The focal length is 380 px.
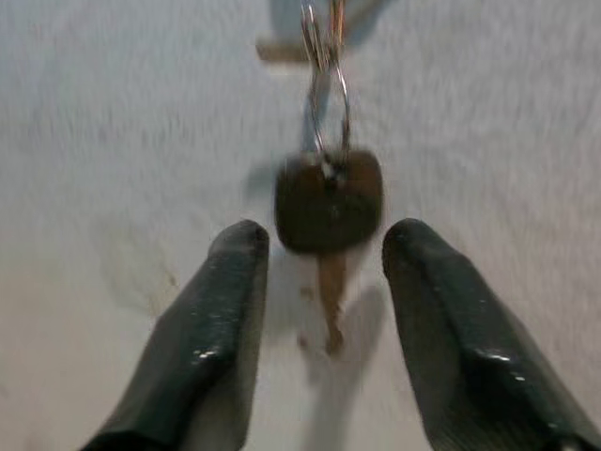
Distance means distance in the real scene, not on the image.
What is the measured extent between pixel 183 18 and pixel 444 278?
10.5 centimetres

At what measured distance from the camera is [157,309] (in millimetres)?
182

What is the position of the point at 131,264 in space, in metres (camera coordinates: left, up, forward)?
(0.078, -0.020, 0.175)

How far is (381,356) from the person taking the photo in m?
0.134

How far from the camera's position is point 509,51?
8.7cm

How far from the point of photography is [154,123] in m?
0.137

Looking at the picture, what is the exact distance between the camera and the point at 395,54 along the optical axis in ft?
0.316

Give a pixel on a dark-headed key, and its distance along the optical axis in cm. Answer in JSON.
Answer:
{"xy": [330, 202], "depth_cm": 12.3}

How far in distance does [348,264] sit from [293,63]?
0.205 feet

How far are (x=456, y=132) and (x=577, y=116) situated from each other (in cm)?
2.5

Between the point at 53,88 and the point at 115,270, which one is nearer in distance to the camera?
the point at 53,88

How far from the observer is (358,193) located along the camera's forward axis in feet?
0.399

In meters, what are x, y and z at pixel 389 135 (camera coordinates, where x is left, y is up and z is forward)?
(-0.024, 0.023, 0.104)

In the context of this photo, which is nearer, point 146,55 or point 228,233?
point 228,233

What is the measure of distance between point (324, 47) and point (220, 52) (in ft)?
0.109

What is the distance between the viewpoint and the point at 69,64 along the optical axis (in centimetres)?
14.2

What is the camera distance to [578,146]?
0.088 meters

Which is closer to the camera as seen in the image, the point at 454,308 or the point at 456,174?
the point at 454,308
